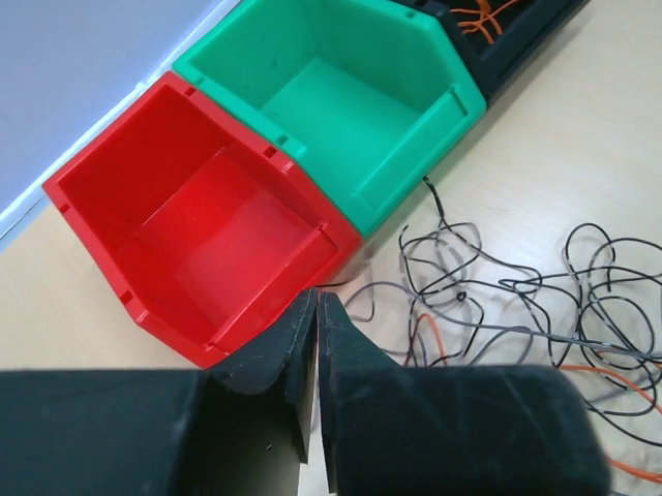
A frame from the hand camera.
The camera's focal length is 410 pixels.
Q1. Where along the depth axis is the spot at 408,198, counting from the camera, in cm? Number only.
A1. 28.4

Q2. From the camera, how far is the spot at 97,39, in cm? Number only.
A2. 37.6

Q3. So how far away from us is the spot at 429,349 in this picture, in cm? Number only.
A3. 24.2

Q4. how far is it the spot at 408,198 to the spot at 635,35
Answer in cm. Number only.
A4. 20.3

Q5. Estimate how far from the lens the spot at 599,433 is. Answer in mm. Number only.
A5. 204

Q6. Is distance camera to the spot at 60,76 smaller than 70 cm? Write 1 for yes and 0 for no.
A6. 1

